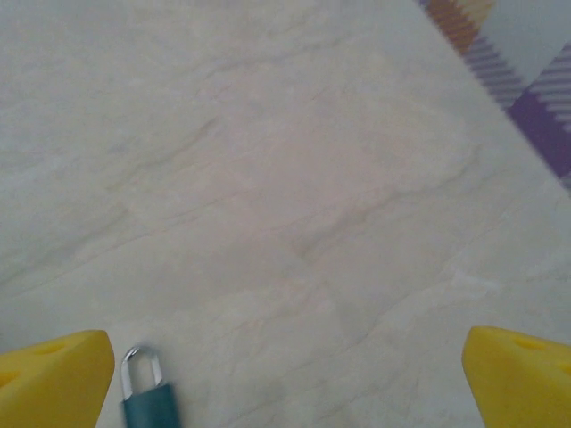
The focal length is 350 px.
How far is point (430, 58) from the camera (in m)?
0.325
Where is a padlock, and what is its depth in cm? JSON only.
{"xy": [149, 409], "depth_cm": 17.0}
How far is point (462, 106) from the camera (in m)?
0.298
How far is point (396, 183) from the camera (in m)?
0.255
